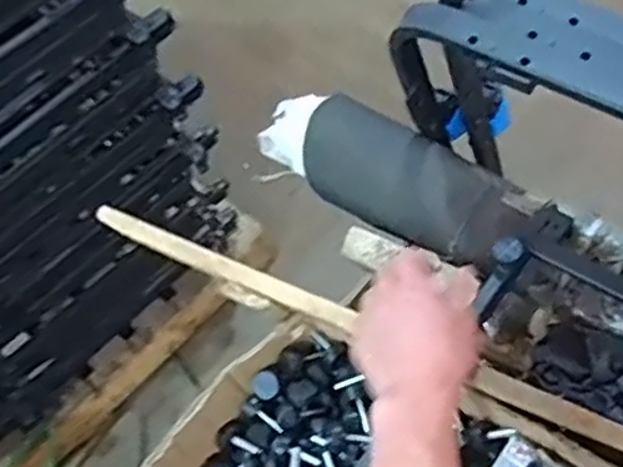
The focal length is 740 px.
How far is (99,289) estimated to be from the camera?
164.8 centimetres

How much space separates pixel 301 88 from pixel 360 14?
261 mm

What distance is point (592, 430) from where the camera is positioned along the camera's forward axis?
0.62 meters

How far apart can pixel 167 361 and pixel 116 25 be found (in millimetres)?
724

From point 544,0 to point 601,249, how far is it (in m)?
0.24

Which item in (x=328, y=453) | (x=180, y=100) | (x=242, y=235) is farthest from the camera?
(x=242, y=235)

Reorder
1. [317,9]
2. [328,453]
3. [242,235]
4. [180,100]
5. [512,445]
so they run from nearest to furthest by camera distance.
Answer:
[512,445] < [328,453] < [180,100] < [242,235] < [317,9]

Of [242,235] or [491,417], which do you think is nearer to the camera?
[491,417]

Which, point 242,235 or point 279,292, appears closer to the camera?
point 279,292

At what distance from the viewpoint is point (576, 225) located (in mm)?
713

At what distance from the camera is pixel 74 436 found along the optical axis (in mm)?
1633

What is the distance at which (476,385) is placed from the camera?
674 mm

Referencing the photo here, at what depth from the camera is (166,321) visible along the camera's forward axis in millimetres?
1706

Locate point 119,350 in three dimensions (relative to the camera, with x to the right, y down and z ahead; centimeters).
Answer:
(-38.1, 24.9, 167.4)

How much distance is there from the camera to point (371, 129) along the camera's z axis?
0.85m

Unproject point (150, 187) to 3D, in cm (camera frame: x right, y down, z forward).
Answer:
(-28.8, -8.1, 155.8)

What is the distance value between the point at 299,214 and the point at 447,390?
109.9 centimetres

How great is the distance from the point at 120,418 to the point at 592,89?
4.422ft

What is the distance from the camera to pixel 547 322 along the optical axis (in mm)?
708

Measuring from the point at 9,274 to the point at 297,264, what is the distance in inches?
20.53

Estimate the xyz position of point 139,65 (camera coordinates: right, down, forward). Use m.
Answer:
(-0.266, -0.272, 1.380)

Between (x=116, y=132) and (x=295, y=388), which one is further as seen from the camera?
(x=116, y=132)

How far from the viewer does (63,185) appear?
1.44m
